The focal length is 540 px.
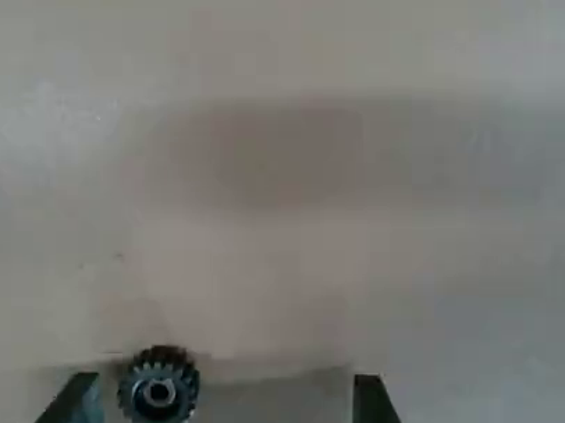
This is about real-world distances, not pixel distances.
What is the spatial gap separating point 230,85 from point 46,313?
8.3 centimetres

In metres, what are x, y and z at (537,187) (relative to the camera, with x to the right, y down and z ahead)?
(0.071, -0.007, 0.154)

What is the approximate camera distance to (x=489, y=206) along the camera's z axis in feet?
0.51

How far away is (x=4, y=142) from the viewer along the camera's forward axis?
143mm

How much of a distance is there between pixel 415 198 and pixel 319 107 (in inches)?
1.45

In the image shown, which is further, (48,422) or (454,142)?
(454,142)

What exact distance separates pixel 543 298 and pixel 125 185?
0.12 meters

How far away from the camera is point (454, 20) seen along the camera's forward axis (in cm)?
14.7

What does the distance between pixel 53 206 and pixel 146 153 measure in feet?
0.10

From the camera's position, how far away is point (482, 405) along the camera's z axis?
6.37 inches

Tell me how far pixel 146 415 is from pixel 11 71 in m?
0.10

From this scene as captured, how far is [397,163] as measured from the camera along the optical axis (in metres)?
0.15

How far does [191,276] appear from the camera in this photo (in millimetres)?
151

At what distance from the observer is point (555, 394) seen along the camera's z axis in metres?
0.16

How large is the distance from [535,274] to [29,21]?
0.16 metres

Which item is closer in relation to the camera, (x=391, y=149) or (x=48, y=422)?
(x=48, y=422)

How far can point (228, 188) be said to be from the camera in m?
0.15

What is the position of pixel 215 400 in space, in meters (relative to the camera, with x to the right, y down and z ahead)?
(-0.020, 0.055, 0.157)

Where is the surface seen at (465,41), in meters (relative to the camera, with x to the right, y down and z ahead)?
(0.049, -0.046, 0.148)

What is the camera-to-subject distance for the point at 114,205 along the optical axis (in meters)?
0.15
